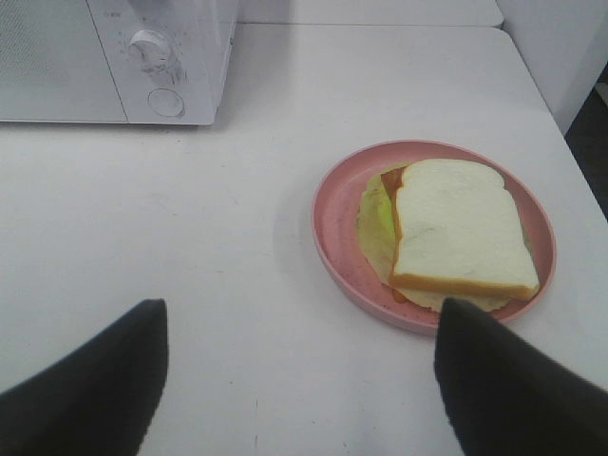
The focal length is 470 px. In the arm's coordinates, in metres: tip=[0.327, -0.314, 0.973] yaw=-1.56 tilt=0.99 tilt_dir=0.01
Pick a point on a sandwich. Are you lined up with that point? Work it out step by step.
Sandwich: at (454, 233)
Spot straight below the gripper: below the picture
Offset right in the picture ≈ 0.128 m
Offset up in the picture ≈ 0.164 m
Picture right, in the arm's axes = (cos(yaw), sin(yaw)) = (cos(-1.56), sin(-1.56)) = (0.011, -1.000)
Picture up, in the arm's axes = (-sin(yaw), cos(yaw)) = (1.000, 0.011)
Move = offset right × picture right + offset up × picture up = 0.128 × (0.011, -1.000) + 0.164 × (1.000, 0.011) = (0.165, -0.126) m
Target = tip + move = (0.327, -0.314) + (0.165, -0.126) = (0.492, -0.440) m
Length of the move = √(0.165² + (-0.126)²) = 0.208 m
Lined up (within 0.02 m)? 0.208 ≥ 0.02, so no
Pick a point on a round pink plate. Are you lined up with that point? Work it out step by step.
Round pink plate: at (333, 229)
Spot straight below the gripper: below the picture
Offset right in the picture ≈ 0.035 m
Offset up in the picture ≈ 0.198 m
Picture right, in the arm's axes = (cos(yaw), sin(yaw)) = (cos(-1.56), sin(-1.56)) = (0.011, -1.000)
Picture up, in the arm's axes = (-sin(yaw), cos(yaw)) = (1.000, 0.011)
Move = offset right × picture right + offset up × picture up = 0.035 × (0.011, -1.000) + 0.198 × (1.000, 0.011) = (0.198, -0.033) m
Target = tip + move = (0.327, -0.314) + (0.198, -0.033) = (0.525, -0.347) m
Length of the move = √(0.198² + (-0.033)²) = 0.201 m
Lined up (within 0.02 m)? 0.201 ≥ 0.02, so no
